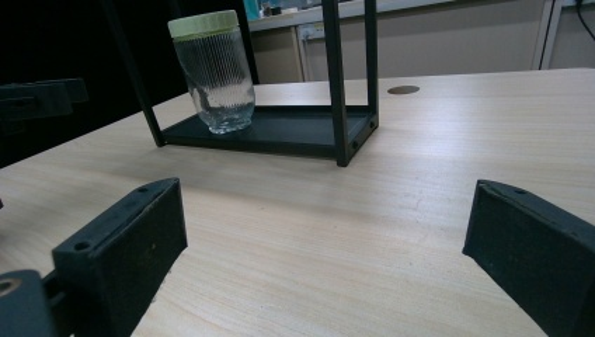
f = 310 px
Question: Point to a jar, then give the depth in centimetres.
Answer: (214, 69), 34.6 centimeters

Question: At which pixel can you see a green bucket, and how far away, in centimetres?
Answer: not in this picture

